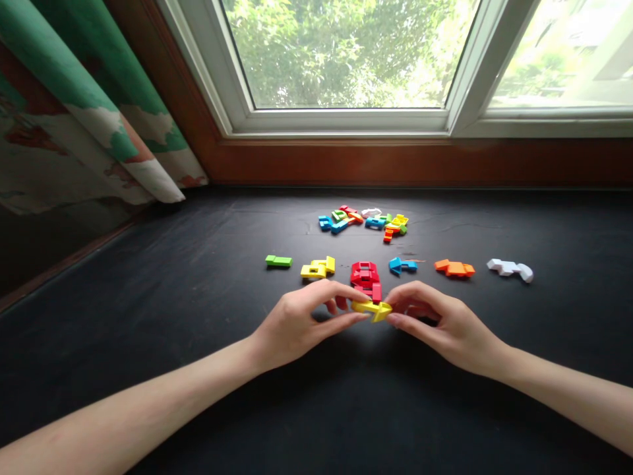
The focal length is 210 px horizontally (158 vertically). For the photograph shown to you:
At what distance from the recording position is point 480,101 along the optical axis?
1.181ft

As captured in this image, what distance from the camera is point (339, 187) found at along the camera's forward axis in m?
0.59

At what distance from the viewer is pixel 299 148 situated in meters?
0.58

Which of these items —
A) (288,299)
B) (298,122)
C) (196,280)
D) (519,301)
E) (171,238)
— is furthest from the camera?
(298,122)

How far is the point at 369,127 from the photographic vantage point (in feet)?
1.58

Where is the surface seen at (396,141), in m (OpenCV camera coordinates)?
(0.188, -0.299, 0.463)

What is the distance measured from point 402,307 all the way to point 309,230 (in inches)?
9.79

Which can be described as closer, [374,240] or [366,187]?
[374,240]

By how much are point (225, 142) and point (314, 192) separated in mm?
260

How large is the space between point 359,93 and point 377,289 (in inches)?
176.28

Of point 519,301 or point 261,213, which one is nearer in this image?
point 519,301

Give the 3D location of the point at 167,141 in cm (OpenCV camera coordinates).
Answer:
(-30.9, -26.7, 47.4)

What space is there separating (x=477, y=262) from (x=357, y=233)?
8.21 inches

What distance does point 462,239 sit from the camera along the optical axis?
349 millimetres

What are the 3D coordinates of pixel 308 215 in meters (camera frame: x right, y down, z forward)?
(-0.015, -0.062, 0.454)

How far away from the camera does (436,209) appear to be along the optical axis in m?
0.44

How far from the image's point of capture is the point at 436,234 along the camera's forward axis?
14.56 inches

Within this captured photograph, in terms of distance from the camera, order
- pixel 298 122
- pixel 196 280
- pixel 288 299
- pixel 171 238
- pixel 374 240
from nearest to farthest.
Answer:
pixel 288 299 → pixel 196 280 → pixel 374 240 → pixel 171 238 → pixel 298 122

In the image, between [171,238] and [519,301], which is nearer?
[519,301]

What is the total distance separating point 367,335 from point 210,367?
6.21 inches

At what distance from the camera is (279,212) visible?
475mm

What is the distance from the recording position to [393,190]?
0.54 metres

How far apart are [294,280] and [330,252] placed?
0.09 meters
